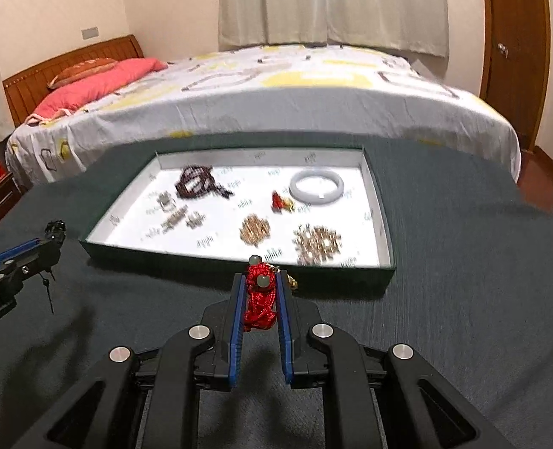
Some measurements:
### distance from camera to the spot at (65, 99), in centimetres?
The camera is 84.9cm from the spot at (65, 99).

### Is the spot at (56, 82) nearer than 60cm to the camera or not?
No

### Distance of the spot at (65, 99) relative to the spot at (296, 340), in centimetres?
I get 143.8cm.

